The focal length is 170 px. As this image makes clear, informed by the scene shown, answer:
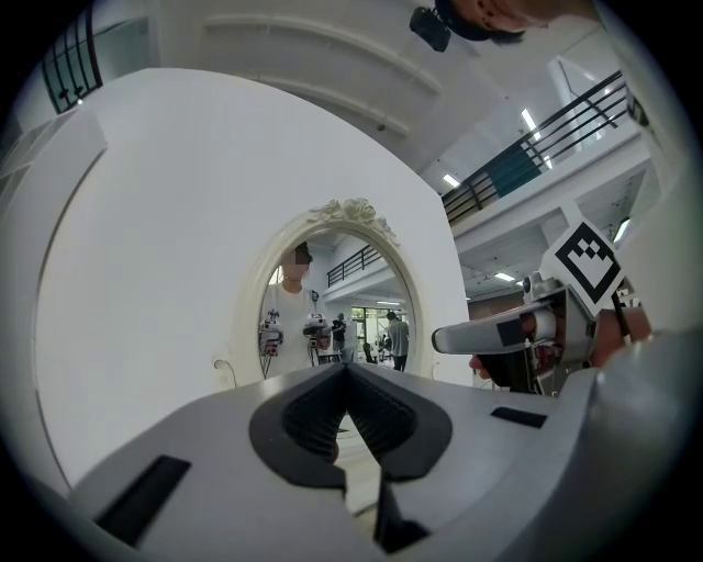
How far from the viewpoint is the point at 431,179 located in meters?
4.259

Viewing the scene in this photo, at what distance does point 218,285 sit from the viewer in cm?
27.3

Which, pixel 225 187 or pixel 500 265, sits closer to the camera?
pixel 225 187

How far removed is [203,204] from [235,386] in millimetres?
403

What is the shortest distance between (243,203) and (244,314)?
26.2 centimetres

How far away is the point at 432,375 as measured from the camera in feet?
1.545

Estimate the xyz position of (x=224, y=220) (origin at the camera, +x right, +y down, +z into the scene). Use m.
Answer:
(-0.282, -0.134, 0.308)

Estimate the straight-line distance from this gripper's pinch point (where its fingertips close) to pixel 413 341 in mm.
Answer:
456

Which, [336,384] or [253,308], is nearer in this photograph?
[336,384]

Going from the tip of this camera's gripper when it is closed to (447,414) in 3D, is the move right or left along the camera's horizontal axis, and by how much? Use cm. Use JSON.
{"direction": "right", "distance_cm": 2.7}

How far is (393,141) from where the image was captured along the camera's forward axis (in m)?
3.604

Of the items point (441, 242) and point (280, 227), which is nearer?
point (280, 227)

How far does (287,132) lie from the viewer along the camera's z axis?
0.487m

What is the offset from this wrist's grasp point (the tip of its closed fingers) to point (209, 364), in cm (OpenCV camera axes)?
(-26.8, 10.4, 12.0)

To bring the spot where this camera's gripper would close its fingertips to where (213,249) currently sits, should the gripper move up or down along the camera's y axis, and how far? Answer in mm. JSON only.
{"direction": "up", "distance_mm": 116}

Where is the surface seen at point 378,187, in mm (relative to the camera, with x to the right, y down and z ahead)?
(113, -376, 614)

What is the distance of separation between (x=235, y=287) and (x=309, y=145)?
57.0 cm

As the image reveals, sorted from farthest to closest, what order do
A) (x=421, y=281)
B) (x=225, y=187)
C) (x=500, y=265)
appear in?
(x=500, y=265) → (x=421, y=281) → (x=225, y=187)

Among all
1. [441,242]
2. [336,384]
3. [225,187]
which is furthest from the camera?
[441,242]

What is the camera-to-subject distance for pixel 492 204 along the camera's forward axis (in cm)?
200.5

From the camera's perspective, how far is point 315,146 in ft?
1.728

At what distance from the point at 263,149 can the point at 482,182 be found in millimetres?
3563

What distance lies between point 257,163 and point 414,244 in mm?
599

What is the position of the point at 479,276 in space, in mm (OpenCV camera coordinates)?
(3577, -104, 3918)

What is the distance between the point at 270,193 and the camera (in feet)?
1.240

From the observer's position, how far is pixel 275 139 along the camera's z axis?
446 mm

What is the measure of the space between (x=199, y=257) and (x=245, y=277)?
11.1 centimetres
